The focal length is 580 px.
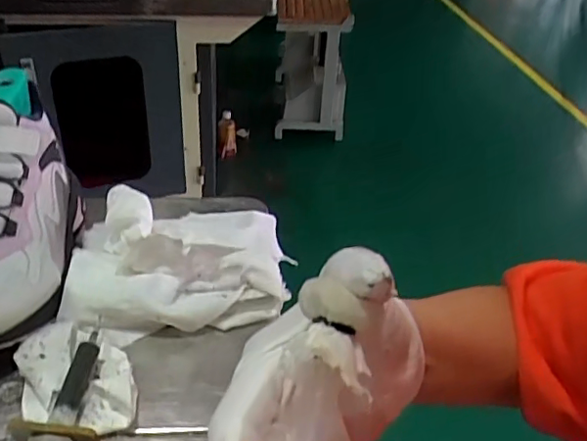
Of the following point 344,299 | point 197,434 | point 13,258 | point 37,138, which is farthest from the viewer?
point 37,138

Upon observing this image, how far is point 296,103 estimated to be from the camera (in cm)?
233.2

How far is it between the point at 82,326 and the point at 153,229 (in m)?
0.101

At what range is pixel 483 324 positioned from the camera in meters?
0.387

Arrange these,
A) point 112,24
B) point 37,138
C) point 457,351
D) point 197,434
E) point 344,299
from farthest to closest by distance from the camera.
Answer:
point 112,24, point 37,138, point 197,434, point 457,351, point 344,299

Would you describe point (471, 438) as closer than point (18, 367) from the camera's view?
No

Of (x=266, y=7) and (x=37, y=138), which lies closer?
(x=37, y=138)

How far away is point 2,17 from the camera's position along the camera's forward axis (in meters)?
1.435

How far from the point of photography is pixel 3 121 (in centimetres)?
44.8

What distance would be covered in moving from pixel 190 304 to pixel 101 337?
0.073 m

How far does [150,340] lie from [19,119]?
8.25 inches

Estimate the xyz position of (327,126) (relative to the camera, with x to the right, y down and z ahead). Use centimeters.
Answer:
(13.9, -38.6, 240.9)

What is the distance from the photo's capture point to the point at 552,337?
14.02 inches

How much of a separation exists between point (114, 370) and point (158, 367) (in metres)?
0.033

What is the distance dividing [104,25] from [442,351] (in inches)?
54.47

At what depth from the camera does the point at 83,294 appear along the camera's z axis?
449 millimetres

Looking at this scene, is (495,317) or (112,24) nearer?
(495,317)

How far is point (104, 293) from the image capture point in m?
0.450

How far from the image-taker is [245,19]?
1523 millimetres

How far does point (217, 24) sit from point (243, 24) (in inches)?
3.07

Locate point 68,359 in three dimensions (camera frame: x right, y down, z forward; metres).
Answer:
(-0.163, 0.101, 0.417)

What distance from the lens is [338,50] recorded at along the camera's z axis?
7.382 feet

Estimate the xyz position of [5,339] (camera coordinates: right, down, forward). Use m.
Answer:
(-0.207, 0.085, 0.411)
